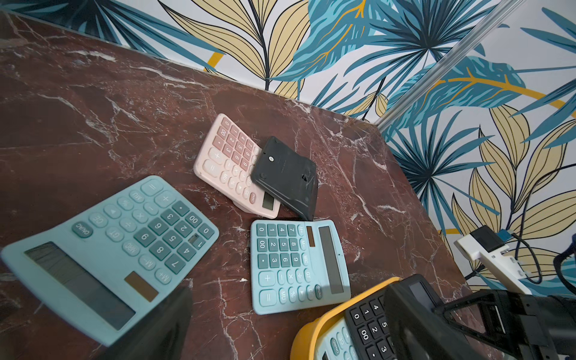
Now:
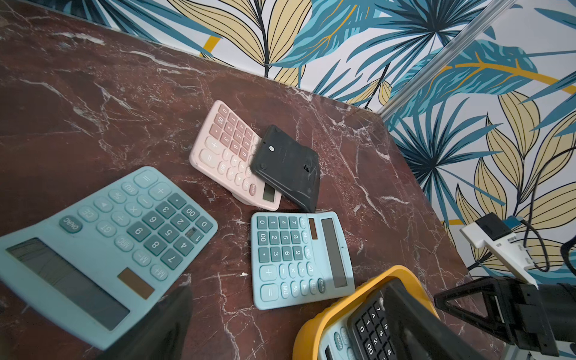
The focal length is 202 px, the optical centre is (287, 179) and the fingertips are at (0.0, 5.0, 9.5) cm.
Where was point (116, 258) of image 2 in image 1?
[123, 262]
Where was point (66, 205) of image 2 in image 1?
[78, 212]
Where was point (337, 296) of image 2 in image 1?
[334, 302]
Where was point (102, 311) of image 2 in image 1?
[109, 311]
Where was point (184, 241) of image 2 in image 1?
[187, 247]
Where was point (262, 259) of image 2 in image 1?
[261, 265]
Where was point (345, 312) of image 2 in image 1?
[342, 318]
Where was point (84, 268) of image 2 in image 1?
[93, 270]
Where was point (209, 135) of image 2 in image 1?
[213, 146]
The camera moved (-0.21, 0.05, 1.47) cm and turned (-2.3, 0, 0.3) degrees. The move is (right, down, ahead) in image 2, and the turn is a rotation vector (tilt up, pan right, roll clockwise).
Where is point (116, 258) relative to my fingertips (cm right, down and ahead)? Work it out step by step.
Same point in image 1: (123, 262)
Lens distortion: small
Without the rotation = (123, 262) rotated by (2.3, 0, -0.3) degrees = (126, 254)
Shift in x = 126 - 116 = 10 px
Pixels from centre = 126 - 287 = -161 px
Depth = (focal length × move right - pixels from centre × move ahead) / shift = (202 × (-0.21) - (-161) × 1.47) / 10 = (-42.42 - (-236.67)) / 10 = 194.25 / 10 = 19.4 cm
Right of the camera ≈ -16.5 cm
Down from the camera ≈ 7.2 cm
From the fingertips = (right, down, depth) - fingertips = (-16.5, 7.2, 19.4) - (0.0, 5.0, 9.5) = (-16.5, 2.2, 9.9) cm
If I closed now, would that point be between the fingertips? no
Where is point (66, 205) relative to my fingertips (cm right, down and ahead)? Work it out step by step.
Same point in image 1: (78, 212)
Lens distortion: small
Without the rotation = (78, 212) rotated by (2.3, 0, -0.3) degrees = (79, 205)
Shift in x = 79 - 66 = 13 px
Pixels from centre = 79 - 287 = -208 px
Depth = (focal length × move right - pixels from centre × move ahead) / shift = (202 × (-0.21) - (-208) × 1.47) / 13 = (-42.42 - (-305.76)) / 13 = 263.34 / 13 = 20.3 cm
Right of the camera ≈ -22.4 cm
Down from the camera ≈ 2.5 cm
From the fingertips = (right, down, depth) - fingertips = (-22.4, 2.5, 20.3) - (0.0, 5.0, 9.5) = (-22.4, -2.5, 10.8) cm
If I closed now, would that point be between the fingertips? no
